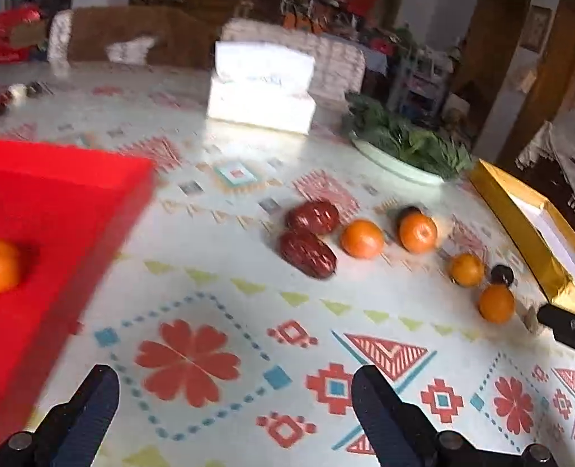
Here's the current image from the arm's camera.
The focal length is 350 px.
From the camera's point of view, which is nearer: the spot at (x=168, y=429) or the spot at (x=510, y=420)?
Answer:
the spot at (x=168, y=429)
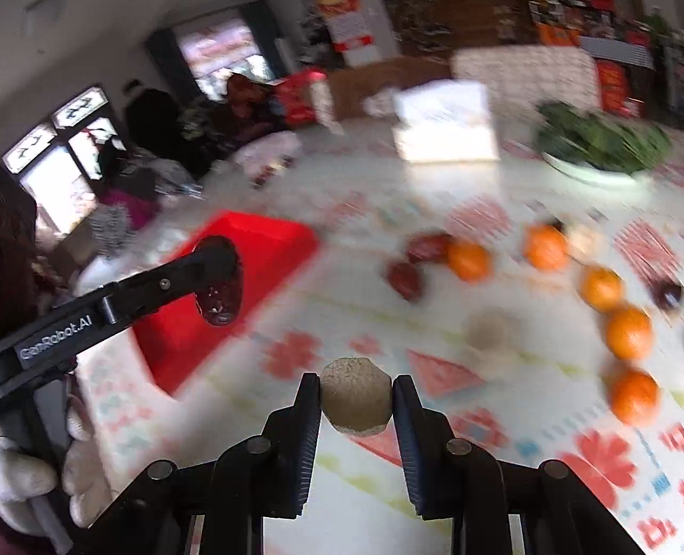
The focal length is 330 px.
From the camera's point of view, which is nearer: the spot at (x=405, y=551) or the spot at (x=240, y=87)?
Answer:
the spot at (x=405, y=551)
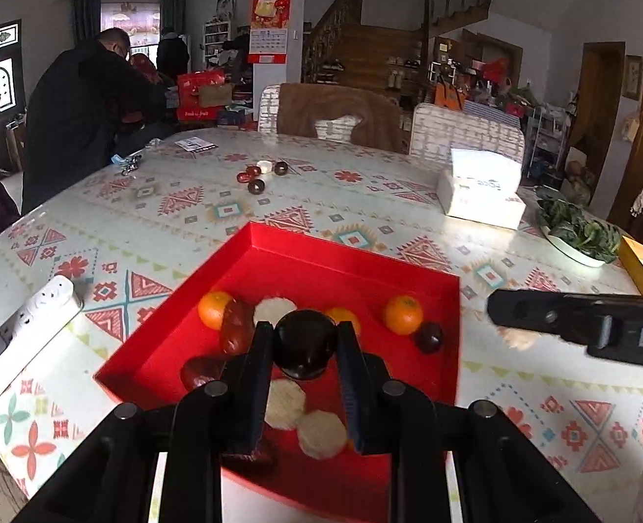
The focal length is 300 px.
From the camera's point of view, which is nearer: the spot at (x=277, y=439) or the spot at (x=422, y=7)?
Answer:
the spot at (x=277, y=439)
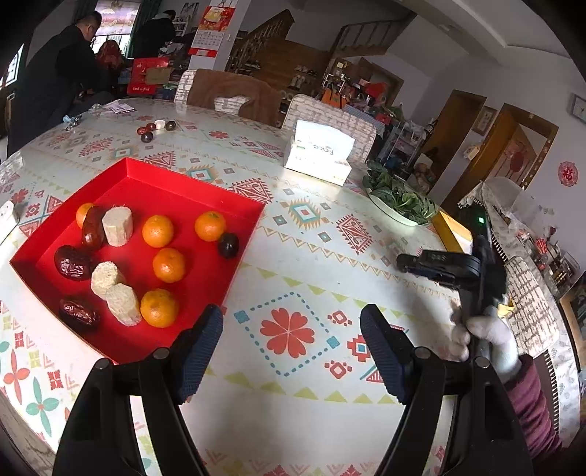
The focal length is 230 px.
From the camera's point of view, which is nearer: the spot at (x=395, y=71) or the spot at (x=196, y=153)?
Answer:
the spot at (x=196, y=153)
